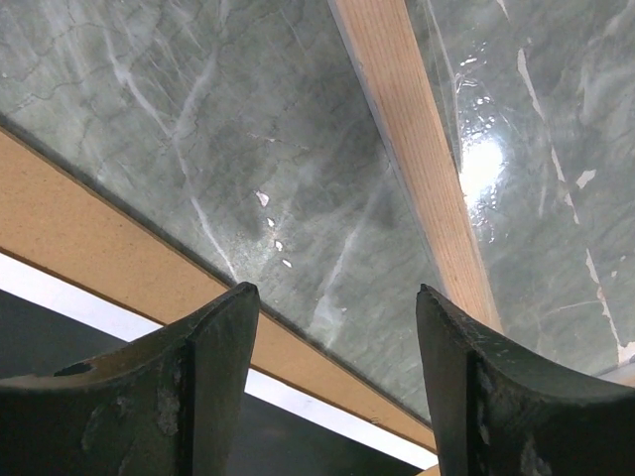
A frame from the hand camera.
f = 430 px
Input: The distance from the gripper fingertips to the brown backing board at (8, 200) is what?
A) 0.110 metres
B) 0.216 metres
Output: A
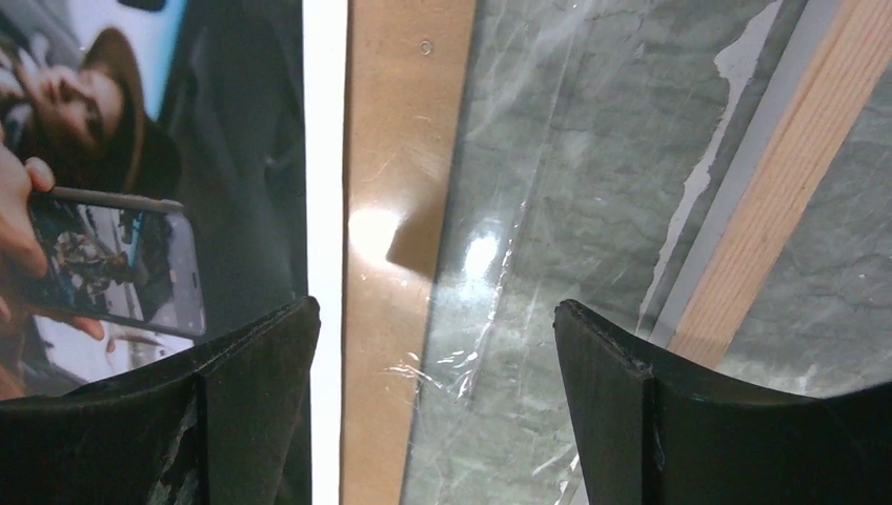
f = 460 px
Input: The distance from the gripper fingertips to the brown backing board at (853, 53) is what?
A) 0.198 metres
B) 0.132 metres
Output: B
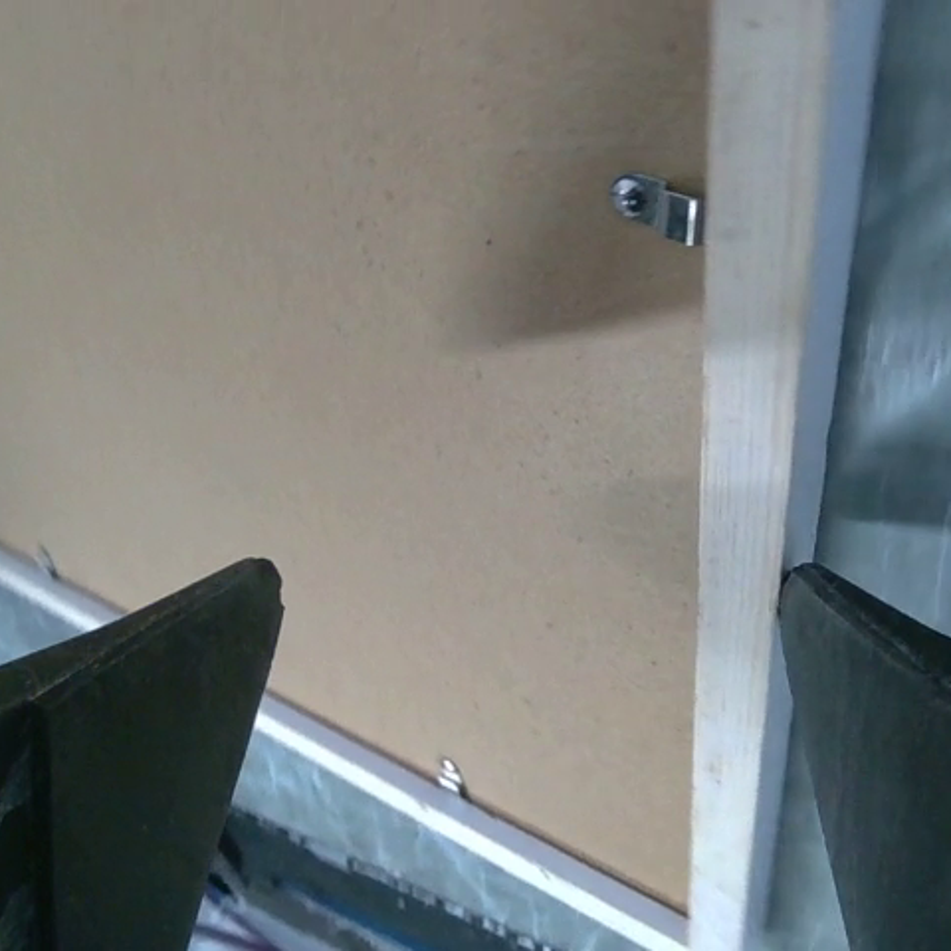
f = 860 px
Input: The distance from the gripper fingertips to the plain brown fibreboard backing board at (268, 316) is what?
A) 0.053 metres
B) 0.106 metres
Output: B
